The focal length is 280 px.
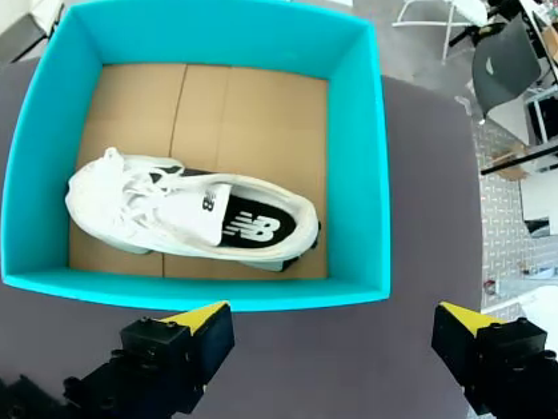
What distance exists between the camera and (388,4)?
1.477 meters

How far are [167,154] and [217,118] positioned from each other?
0.081m

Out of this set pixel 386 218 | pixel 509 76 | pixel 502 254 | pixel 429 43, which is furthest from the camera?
pixel 429 43

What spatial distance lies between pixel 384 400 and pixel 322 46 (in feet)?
1.717

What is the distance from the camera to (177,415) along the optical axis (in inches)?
11.59

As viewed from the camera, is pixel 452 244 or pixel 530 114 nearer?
pixel 452 244

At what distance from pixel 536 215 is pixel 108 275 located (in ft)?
7.409

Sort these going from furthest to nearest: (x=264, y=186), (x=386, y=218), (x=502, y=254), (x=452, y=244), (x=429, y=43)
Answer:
(x=429, y=43) → (x=502, y=254) → (x=452, y=244) → (x=264, y=186) → (x=386, y=218)

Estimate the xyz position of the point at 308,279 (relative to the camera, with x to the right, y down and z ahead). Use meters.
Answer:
(0.035, 0.088, 0.344)

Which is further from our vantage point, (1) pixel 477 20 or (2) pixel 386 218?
(1) pixel 477 20

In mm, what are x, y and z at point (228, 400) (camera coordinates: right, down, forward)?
(-81, 253, 311)

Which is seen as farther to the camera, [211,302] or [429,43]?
[429,43]

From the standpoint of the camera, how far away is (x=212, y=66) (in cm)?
35.7

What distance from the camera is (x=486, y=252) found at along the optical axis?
1.346 m

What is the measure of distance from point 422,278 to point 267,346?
25.5cm

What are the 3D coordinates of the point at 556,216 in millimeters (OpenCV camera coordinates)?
(1805, 59, 1176)

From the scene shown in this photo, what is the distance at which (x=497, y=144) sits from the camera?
1.498 m

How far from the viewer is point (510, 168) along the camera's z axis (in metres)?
1.284

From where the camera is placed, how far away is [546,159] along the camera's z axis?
43.73 inches

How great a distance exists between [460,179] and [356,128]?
28.4 cm

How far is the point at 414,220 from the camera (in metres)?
0.399

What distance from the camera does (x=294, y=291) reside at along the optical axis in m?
0.250

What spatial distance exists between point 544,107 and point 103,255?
306.6cm
